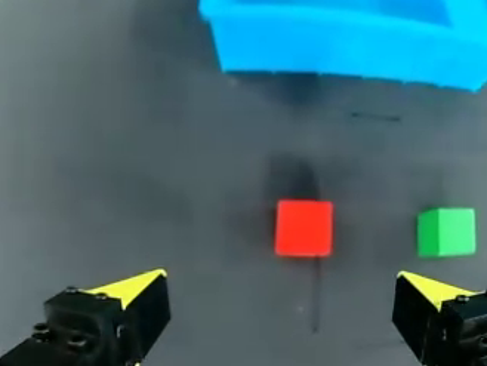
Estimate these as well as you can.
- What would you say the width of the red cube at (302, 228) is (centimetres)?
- 3.3 centimetres.
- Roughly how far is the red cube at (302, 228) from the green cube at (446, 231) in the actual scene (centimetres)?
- 9.1 centimetres.
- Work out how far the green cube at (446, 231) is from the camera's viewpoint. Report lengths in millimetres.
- 173 millimetres.
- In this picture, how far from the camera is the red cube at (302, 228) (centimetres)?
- 16.9 centimetres.
